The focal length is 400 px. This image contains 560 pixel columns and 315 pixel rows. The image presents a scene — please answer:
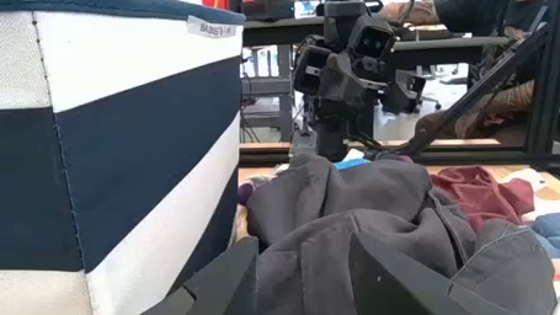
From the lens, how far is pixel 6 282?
6.07 inches

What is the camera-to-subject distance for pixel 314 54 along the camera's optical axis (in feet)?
1.795

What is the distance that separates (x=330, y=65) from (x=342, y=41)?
9.0 centimetres

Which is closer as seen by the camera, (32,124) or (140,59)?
(32,124)

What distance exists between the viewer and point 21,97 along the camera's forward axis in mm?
126

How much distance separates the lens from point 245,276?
76 millimetres

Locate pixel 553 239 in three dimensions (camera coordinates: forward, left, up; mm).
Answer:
(420, -290, -87)

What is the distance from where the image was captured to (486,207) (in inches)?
17.32

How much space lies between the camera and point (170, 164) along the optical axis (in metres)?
0.236

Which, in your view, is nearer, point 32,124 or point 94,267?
point 32,124

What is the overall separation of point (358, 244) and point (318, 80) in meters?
0.480

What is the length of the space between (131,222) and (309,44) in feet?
1.391

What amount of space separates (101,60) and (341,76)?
40.0cm

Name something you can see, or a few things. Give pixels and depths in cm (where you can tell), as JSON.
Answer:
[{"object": "person", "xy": [491, 6]}, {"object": "striped bin", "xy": [48, 153], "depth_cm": 13.3}]

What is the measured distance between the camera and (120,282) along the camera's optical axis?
0.180 meters

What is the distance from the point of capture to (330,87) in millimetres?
538

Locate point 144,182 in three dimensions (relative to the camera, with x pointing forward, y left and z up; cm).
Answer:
(20.1, 6.9, -1.3)

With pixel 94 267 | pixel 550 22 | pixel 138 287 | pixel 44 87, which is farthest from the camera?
pixel 550 22
